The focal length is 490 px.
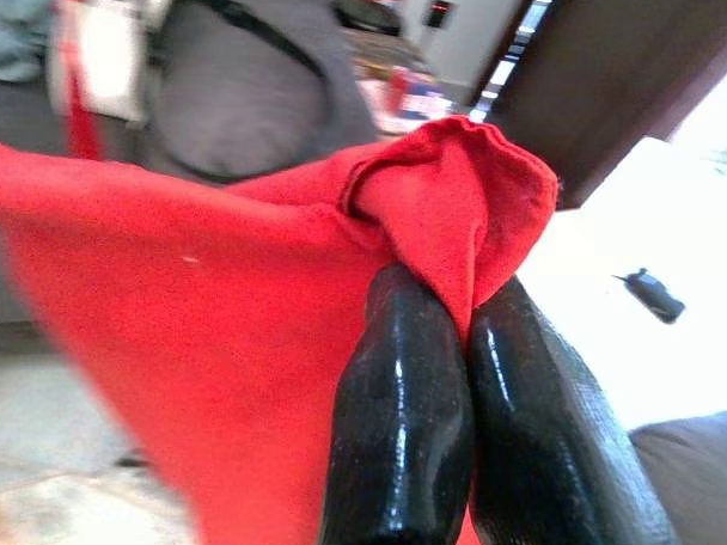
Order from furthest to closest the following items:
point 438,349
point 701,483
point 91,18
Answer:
point 91,18 → point 701,483 → point 438,349

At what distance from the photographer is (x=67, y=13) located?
1.382 ft

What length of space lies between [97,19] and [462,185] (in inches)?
25.20

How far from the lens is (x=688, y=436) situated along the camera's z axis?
464 millimetres

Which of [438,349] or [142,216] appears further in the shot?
[142,216]

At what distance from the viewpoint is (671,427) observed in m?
0.478

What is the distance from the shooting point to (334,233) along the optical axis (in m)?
0.099

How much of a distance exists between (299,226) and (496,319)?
0.050m

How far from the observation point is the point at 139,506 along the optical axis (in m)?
0.775

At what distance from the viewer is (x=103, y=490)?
772 mm

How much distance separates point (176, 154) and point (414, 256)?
52.5 centimetres

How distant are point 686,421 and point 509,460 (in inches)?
21.38

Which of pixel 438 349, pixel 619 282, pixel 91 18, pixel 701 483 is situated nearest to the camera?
pixel 438 349

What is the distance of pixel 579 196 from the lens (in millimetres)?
1046

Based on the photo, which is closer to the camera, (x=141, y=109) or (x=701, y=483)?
(x=701, y=483)

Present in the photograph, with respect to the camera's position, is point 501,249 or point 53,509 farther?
point 53,509

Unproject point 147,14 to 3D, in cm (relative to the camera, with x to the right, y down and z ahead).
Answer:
(-25.3, -30.1, 56.4)

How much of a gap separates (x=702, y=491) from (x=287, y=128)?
20.95 inches

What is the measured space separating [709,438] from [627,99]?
2.410 feet

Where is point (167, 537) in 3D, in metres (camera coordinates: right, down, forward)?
(-0.307, 0.416, 0.761)

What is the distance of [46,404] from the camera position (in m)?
0.823

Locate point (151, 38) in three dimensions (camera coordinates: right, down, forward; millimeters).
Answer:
(-256, -282, 581)

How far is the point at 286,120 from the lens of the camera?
54.9 cm
